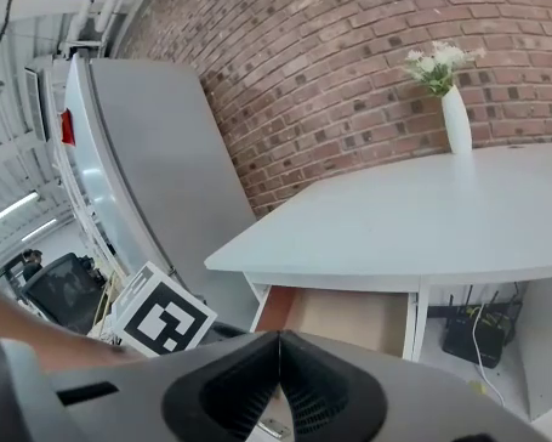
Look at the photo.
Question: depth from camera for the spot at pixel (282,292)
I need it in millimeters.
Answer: 413 millimeters.

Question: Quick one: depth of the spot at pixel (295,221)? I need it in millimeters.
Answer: 360 millimeters.

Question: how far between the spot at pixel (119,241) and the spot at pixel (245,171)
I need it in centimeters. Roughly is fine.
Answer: 66 centimeters.

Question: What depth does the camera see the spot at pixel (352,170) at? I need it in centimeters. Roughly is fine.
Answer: 68 centimeters.

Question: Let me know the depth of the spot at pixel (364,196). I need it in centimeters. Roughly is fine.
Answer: 36 centimeters.

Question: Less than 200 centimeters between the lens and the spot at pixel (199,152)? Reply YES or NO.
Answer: YES.

